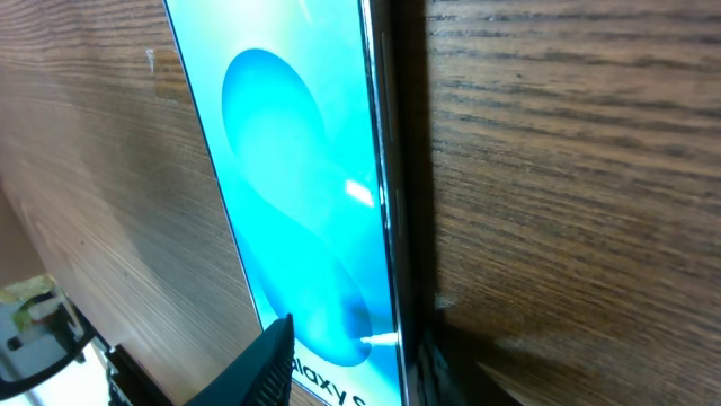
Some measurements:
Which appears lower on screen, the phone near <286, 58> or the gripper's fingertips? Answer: the gripper's fingertips
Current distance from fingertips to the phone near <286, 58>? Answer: 6.9 cm
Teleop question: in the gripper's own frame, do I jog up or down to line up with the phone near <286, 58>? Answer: up
